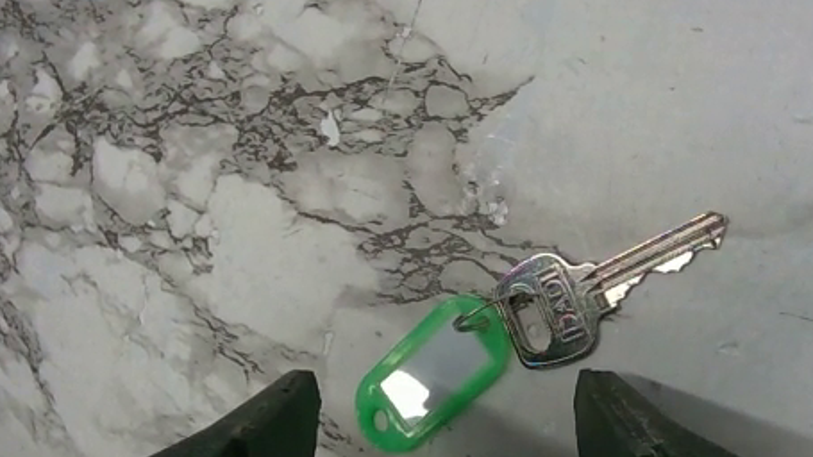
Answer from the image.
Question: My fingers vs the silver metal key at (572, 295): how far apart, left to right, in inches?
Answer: Right 1.1 inches.

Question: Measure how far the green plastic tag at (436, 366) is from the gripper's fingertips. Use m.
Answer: Approx. 0.022 meters.

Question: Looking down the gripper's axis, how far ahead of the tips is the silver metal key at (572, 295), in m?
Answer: Approx. 0.018 meters.

